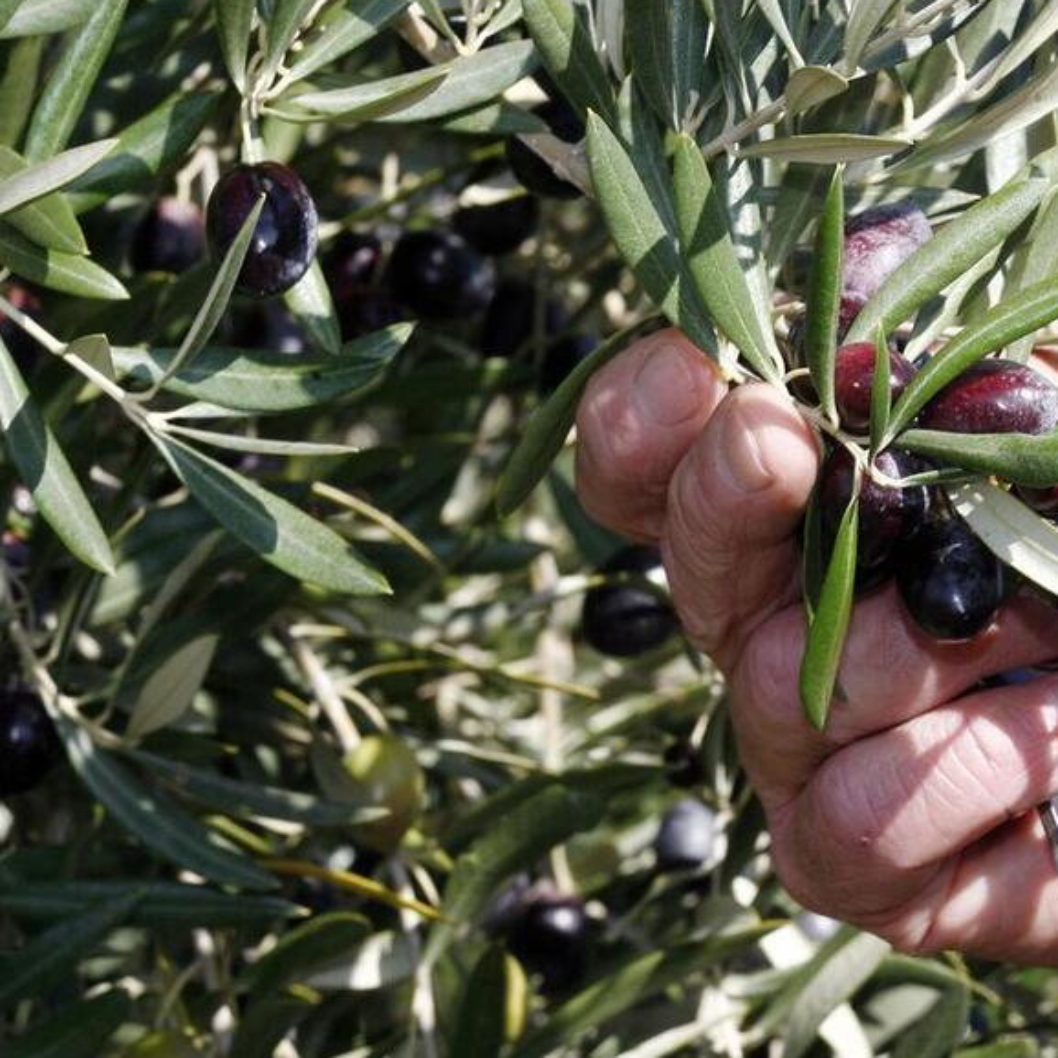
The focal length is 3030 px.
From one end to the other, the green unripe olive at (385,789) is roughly 0.022m.
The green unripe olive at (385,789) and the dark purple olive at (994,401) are 0.199m apart.
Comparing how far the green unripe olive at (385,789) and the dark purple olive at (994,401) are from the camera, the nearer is the dark purple olive.
